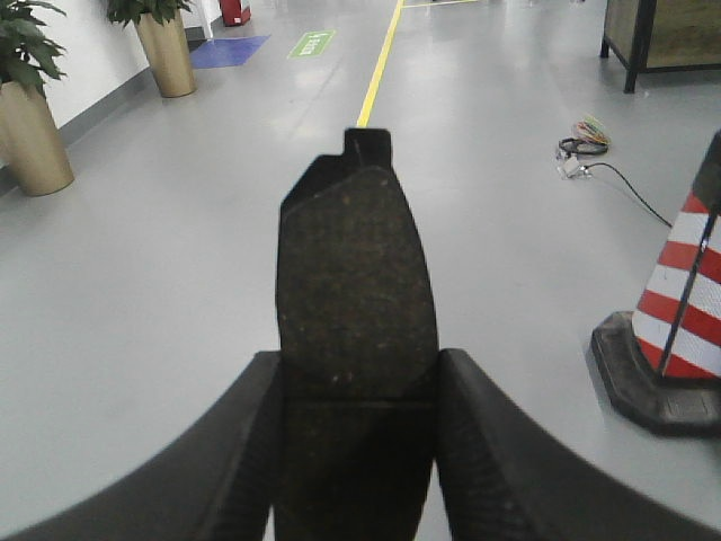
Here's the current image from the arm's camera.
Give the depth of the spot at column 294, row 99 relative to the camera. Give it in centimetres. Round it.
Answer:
Around 337 cm
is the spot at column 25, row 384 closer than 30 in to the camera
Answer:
No
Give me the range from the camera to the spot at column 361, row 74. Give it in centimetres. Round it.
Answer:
Around 362 cm
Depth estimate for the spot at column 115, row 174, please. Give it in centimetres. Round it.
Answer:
Around 280 cm
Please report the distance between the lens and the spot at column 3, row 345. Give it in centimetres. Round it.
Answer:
Around 178 cm
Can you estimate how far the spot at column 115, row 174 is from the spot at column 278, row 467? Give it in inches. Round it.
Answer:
Around 117 in
